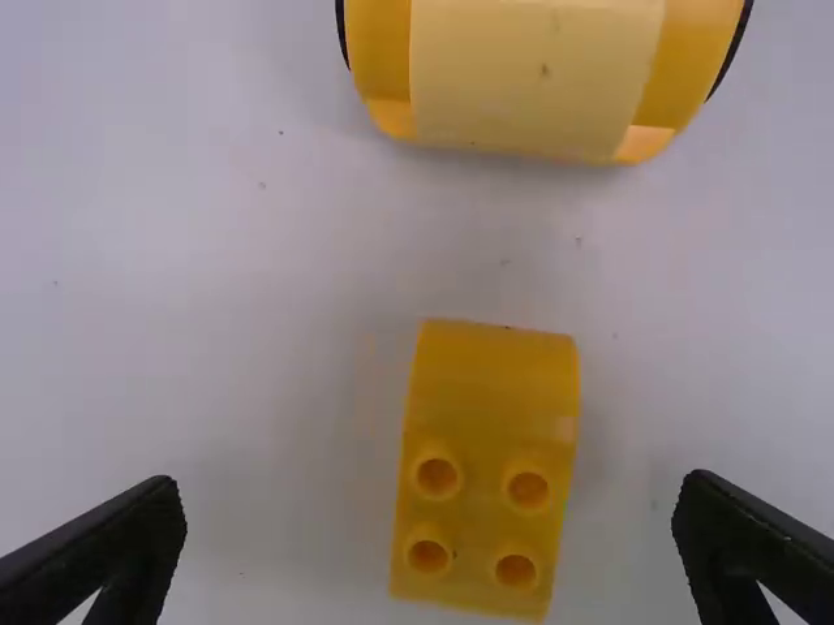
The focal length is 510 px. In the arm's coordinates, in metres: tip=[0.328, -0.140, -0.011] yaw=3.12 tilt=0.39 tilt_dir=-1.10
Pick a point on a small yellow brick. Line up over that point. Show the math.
Small yellow brick: at (485, 431)
Spot straight below the gripper: (430, 501)
Offset right in the picture: about 0.010 m
Offset up in the picture: about 0.015 m
Picture right, in the arm's axes = (cos(yaw), sin(yaw)) = (cos(3.12), sin(3.12)) = (-1.000, 0.022)
Picture up, in the arm's axes = (-sin(yaw), cos(yaw)) = (-0.022, -1.000)
Move = offset right * picture right + offset up * picture up = 0.010 * (-1.000, 0.022) + 0.015 * (-0.022, -1.000) = (-0.010, -0.015) m
New position = tip + move = (0.328, -0.140) + (-0.010, -0.015) = (0.318, -0.155) m
Distance to move = sqrt((-0.010)^2 + (-0.015)^2) = 0.018 m
Lined up before the move (within 0.02 m)? 0.018 < 0.02, so yes
